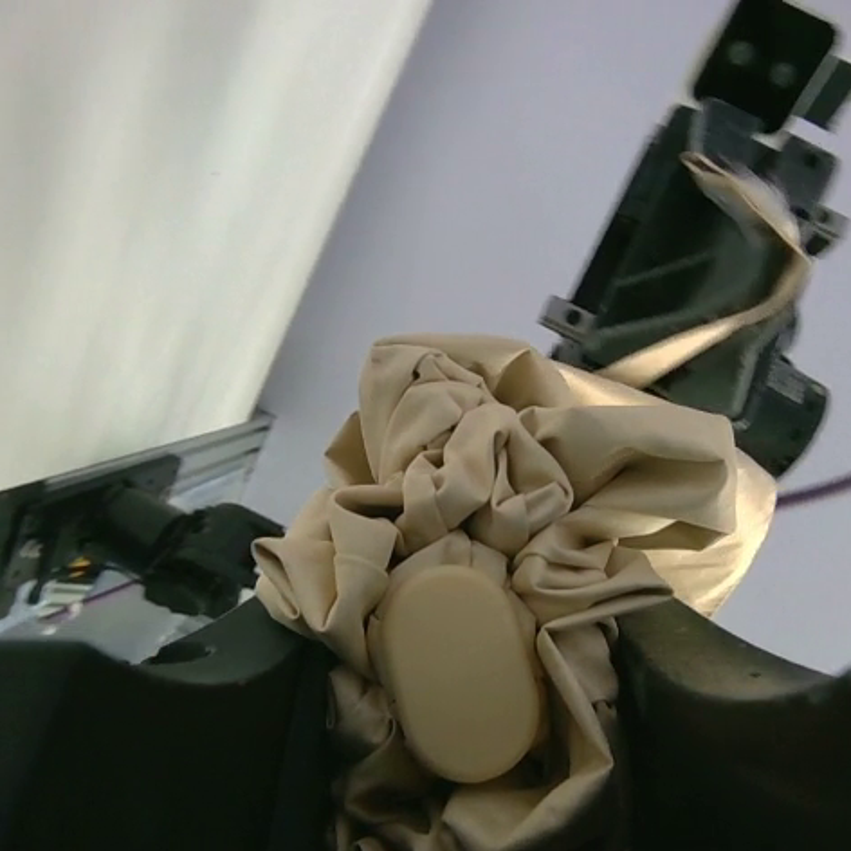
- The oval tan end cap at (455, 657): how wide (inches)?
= 0.7
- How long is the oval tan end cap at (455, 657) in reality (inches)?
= 1.0
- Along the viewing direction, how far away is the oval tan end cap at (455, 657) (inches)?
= 3.3
